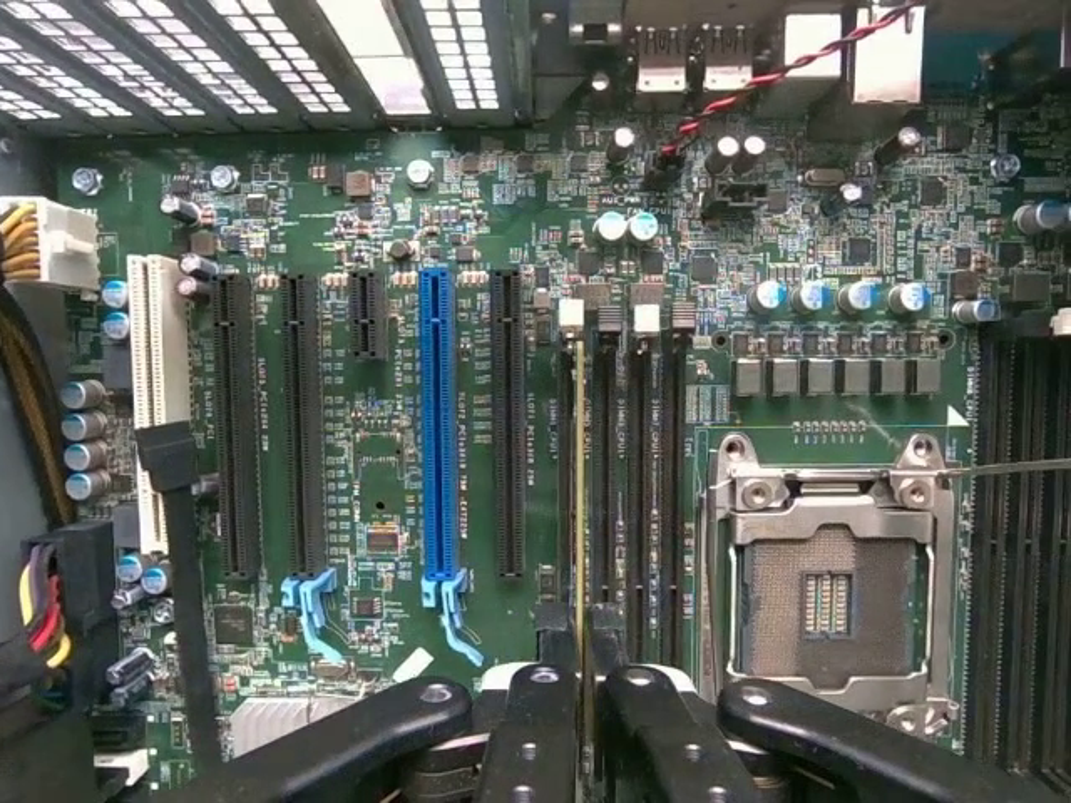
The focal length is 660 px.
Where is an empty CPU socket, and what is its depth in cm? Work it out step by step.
Position in the image: (829, 586)
Opposite edges: (709, 577), (952, 580)
Size in pixels = sqrt((952 - 709)^2 + (580 - 577)^2) = 243 px
Real size ≈ 7.4 cm
Distance from the camera = focal length * real size / size in pixels = 660 * 7.4 / 243 = 20.1 cm
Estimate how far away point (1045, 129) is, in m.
0.191
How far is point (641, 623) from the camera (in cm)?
19.9
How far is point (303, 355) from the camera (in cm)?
19.2
